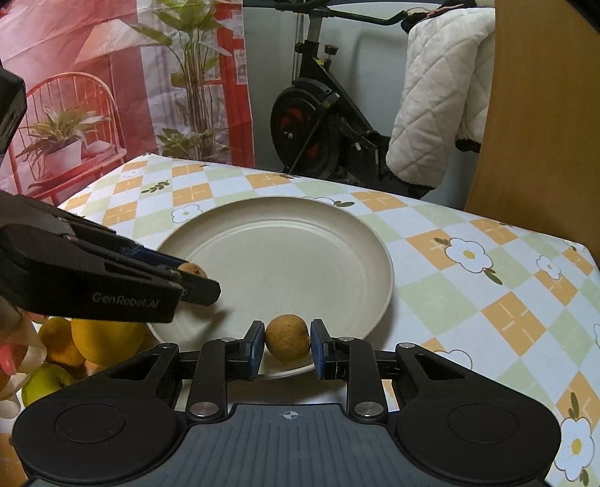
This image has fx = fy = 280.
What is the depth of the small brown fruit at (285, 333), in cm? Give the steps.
True size ≈ 2.5 cm
Endpoints: (281, 315), (293, 361)
Size in pixels = √((293 − 281)² + (361 − 315)²) = 48 px
Distance from the camera = focal length × true size ÷ size in pixels = 280 × 2.5 ÷ 48 = 14.6 cm
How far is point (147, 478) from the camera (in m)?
0.033
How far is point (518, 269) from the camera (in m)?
0.224
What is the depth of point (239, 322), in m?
0.198
